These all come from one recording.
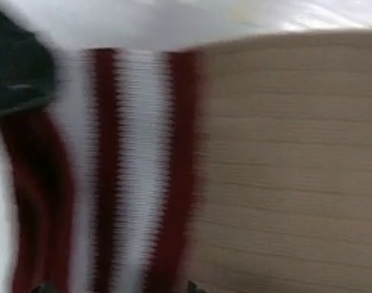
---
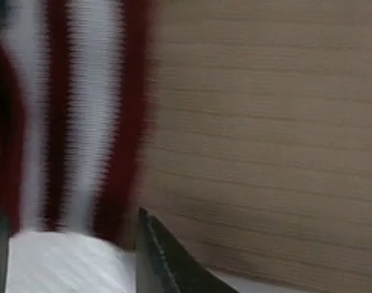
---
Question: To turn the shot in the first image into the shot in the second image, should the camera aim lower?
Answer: yes

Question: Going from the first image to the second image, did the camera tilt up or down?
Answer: down

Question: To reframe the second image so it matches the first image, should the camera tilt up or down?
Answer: up

